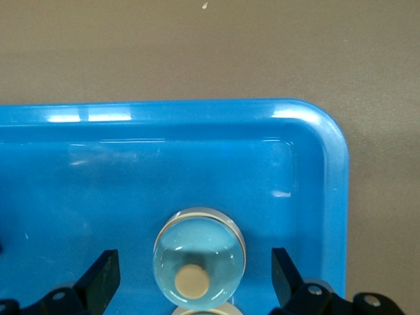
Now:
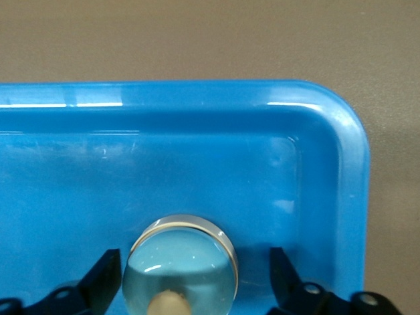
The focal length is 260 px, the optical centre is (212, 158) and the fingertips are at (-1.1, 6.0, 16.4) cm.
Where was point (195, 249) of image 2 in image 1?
[211, 233]
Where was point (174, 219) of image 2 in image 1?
[192, 210]
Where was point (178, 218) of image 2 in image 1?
[196, 209]
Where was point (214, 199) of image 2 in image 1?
[225, 194]
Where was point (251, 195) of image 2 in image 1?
[256, 190]
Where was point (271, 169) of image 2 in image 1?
[272, 169]
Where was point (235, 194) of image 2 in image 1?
[243, 189]
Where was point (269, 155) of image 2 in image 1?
[270, 157]
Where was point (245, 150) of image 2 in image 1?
[250, 153]
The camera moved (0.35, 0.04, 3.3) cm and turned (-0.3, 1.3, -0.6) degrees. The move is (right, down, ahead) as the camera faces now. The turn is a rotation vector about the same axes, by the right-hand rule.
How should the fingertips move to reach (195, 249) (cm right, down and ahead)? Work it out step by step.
Match in image 1: (211, 233)
Lens distortion: small, but the shift is too small to rely on once the turn is undone
Depth ≈ 12.6 cm
Right of the camera = (x - centre x) · depth / focal length = (195 - 212) · 12.6 / 260 = -0.8 cm
Down from the camera = (y - centre y) · depth / focal length = (249 - 158) · 12.6 / 260 = 4.4 cm
Offset = (right, down, depth) - fingertips = (-0.8, 4.4, 12.6) - (-1.1, 6.0, 16.4) = (0.3, -1.6, -3.8) cm
Between the fingers? no
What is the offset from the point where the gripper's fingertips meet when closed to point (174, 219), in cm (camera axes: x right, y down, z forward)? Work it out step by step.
Match in image 1: (192, 210)
Lens distortion: small
Without the rotation = (192, 210) rotated by (0.3, -1.3, 0.6) degrees = (186, 208)
Shift in x = 186 - 174 = 12 px
Pixels from centre = 186 - 212 = -26 px
Depth = (focal length · move right - pixels from centre · move ahead) / shift = (260 · 0.35 - (-26) · 3.3) / 12 = (91 - (-85.8)) / 12 = 176.8 / 12 = 14.7 cm
Right of the camera = (x - centre x) · depth / focal length = (174 - 212) · 14.7 / 260 = -2.1 cm
Down from the camera = (y - centre y) · depth / focal length = (219 - 158) · 14.7 / 260 = 3.4 cm
Offset = (right, down, depth) - fingertips = (-2.1, 3.4, 14.7) - (-1.1, 6.0, 16.4) = (-1.0, -2.6, -1.7) cm
Between the fingers? no
